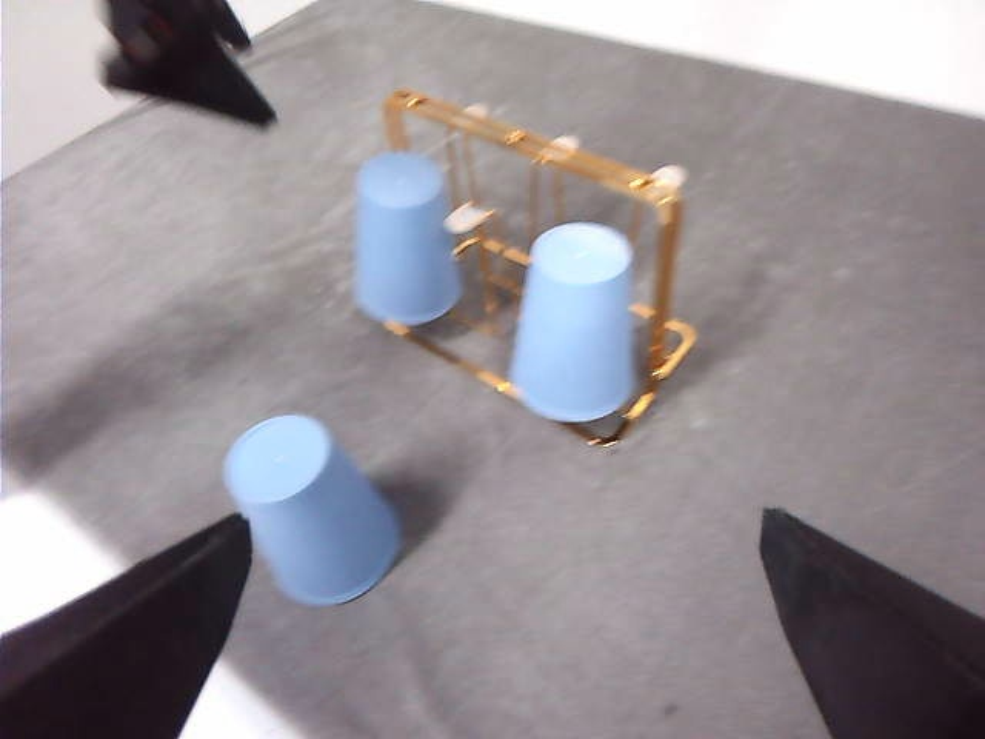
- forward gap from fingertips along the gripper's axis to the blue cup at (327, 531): 23 cm
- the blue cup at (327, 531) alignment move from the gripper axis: 10 cm left and 15 cm down
